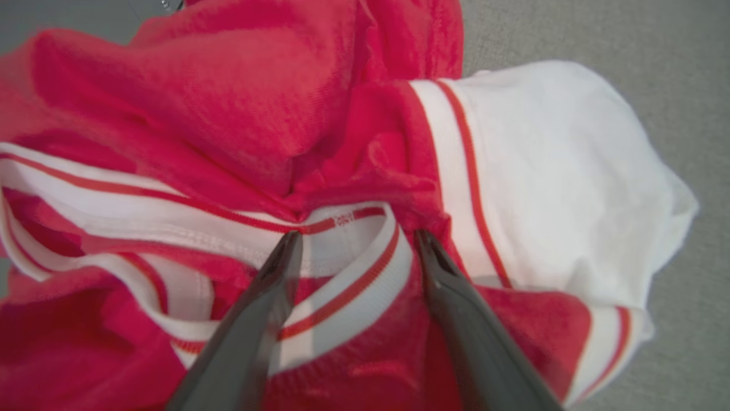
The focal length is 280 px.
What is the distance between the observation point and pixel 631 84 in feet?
0.456

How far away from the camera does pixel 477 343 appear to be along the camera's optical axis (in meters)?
0.063

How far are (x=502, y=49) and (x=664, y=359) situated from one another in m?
0.166

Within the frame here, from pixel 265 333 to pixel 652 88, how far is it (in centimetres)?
21.3

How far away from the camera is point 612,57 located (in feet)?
0.465

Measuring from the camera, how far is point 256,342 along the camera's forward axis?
6.5cm

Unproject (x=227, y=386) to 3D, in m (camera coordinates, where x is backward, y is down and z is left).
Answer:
(-0.056, 0.035, 0.028)

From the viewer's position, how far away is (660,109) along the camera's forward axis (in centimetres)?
13.7

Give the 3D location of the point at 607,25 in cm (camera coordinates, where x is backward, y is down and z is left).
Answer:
(-14.6, -10.5, -13.4)

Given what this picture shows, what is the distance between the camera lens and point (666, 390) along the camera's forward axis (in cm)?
11.6

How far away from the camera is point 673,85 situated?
0.140 metres

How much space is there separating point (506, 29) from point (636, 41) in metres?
0.075

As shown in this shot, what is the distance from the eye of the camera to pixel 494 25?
5.64 inches

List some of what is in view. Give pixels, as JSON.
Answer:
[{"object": "crumpled red-and-white garment", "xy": [228, 115]}]
